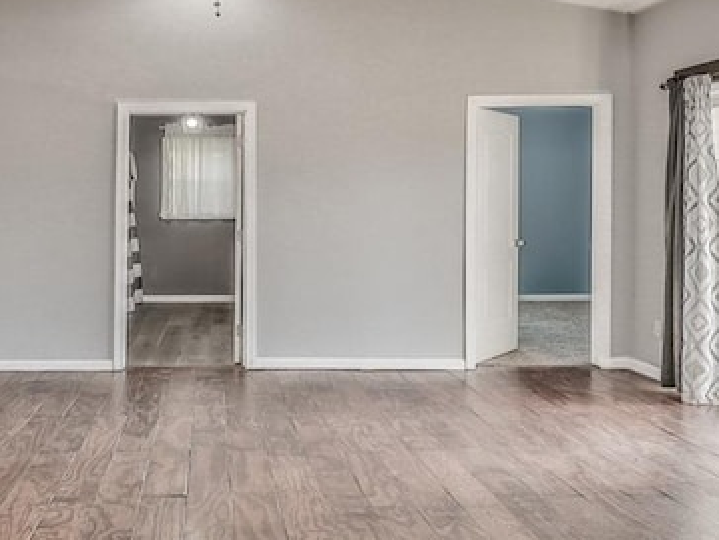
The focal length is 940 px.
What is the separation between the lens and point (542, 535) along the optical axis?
3.49m

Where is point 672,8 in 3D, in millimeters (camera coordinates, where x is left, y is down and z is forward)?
(-2133, -1782, 6394)

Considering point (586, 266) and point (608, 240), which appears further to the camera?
point (586, 266)

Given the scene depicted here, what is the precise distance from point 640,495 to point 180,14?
15.7ft

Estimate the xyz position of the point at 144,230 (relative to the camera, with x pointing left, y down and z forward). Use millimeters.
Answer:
(2605, -484, 11329)

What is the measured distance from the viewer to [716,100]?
601cm

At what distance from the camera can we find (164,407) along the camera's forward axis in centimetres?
571

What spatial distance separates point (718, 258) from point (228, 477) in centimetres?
341

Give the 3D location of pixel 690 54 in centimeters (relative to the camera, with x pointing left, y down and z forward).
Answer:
(-217, -142, 617)

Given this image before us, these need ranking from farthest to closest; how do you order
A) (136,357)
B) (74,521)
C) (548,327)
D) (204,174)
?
(204,174) → (548,327) → (136,357) → (74,521)

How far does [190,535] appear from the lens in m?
3.45

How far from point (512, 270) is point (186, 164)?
16.8 ft

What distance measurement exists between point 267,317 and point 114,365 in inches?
46.5

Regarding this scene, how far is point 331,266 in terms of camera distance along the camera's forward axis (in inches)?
276

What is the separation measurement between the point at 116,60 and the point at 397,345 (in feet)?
9.76

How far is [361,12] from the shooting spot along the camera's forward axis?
6.96 m

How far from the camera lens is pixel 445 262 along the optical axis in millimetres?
7059

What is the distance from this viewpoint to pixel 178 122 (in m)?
11.4

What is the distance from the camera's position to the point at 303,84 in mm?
6964

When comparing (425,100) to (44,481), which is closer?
(44,481)

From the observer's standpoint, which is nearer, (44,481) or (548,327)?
(44,481)

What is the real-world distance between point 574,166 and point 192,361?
6.65 metres

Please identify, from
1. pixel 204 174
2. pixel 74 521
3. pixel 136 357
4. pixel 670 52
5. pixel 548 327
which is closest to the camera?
pixel 74 521
